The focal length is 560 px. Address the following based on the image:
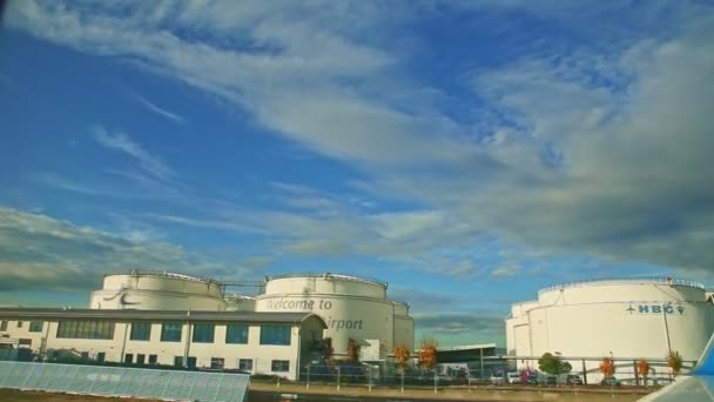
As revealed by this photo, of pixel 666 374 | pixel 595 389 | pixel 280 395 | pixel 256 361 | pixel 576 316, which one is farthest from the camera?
pixel 576 316

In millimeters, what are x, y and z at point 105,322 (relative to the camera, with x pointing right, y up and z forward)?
(-23772, -11470, 53188)

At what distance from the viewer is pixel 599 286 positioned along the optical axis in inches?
2598

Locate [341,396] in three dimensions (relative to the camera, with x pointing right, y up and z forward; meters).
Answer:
(-1.00, -12.29, 35.44)

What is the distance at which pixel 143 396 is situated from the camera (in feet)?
89.5

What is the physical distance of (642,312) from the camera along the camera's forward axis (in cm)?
6250

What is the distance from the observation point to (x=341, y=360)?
55.1 meters

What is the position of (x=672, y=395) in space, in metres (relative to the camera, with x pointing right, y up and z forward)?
(2.81, -1.73, 5.03)

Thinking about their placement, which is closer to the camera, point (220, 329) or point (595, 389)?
point (595, 389)

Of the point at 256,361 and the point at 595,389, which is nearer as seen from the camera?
the point at 595,389

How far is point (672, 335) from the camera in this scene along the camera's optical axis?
6134 centimetres

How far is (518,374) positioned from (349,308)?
768 inches

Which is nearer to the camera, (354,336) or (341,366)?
(341,366)

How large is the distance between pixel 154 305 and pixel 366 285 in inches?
1090

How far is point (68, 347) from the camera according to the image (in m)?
54.3

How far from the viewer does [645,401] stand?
4.85m

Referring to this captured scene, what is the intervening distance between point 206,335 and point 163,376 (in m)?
21.9

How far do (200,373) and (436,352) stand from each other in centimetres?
4227

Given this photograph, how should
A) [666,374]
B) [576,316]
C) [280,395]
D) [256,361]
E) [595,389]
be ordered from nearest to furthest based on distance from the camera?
[280,395]
[595,389]
[256,361]
[666,374]
[576,316]

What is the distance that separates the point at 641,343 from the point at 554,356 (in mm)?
9157

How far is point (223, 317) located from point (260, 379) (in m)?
8.14

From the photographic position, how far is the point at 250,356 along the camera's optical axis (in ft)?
157

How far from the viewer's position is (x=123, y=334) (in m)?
52.3
